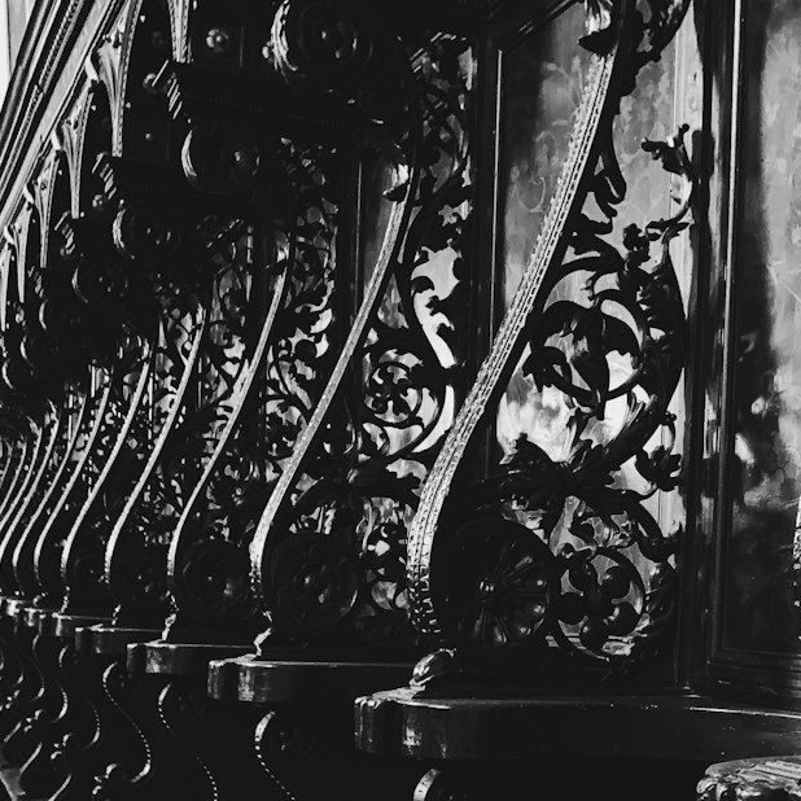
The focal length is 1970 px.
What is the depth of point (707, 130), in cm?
211.4
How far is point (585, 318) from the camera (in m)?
1.982
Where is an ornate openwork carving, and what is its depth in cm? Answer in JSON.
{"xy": [384, 332], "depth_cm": 232.9}
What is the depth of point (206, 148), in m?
2.600
